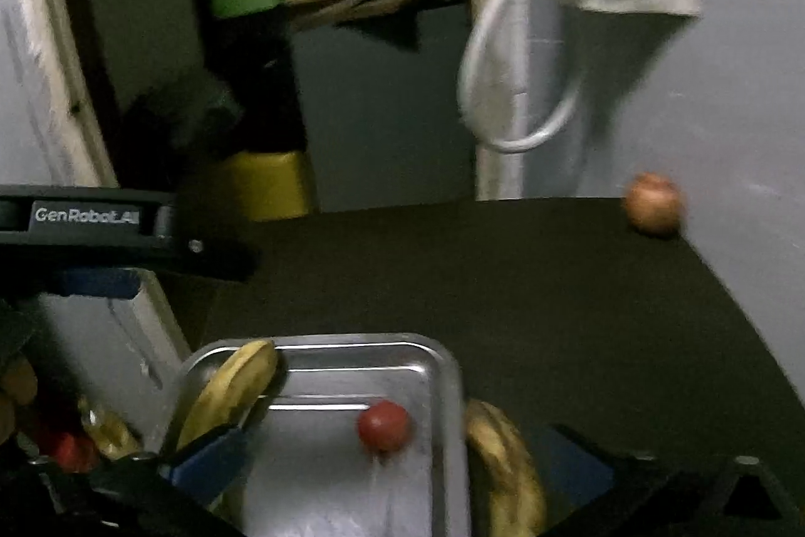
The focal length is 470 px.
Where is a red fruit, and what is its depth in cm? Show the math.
Position in the image: (384, 425)
Opposite edges: (361, 440), (409, 416)
Span in pixels = √((409 − 361)² + (440 − 416)²) = 54 px
Real span ≈ 3.3 cm
Depth = focal length × real span ÷ span in pixels = 470 × 3.3 ÷ 54 = 28.7 cm
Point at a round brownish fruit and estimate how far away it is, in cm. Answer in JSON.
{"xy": [653, 203], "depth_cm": 40.8}
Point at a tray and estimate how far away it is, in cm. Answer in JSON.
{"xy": [446, 370], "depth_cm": 31.0}
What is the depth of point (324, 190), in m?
1.16
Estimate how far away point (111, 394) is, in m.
1.03
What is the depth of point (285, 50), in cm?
148.5
